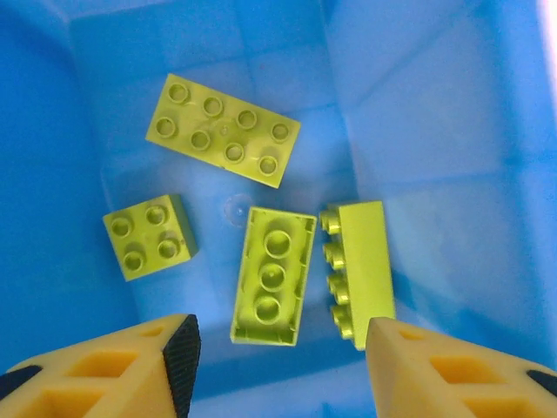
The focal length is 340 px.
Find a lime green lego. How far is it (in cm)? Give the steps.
Position in the image: (200, 122)
Edge pixels: (157, 106), (289, 155)
Apparent size = sqrt((289 - 157)^2 + (155 - 106)^2) = 141 px
Actual size: about 6.3 cm
Distance from the camera = focal length * actual size / apparent size = 340 * 6.3 / 141 = 15.2 cm
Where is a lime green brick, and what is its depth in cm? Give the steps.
Position in the image: (279, 237)
Edge pixels: (262, 343), (283, 212)
Apparent size = sqrt((283 - 262)^2 + (343 - 212)^2) = 133 px
Actual size: about 6.3 cm
Distance from the camera = focal length * actual size / apparent size = 340 * 6.3 / 133 = 16.1 cm
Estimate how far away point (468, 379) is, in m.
0.07
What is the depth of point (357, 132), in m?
0.16
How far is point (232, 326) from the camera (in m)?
0.16
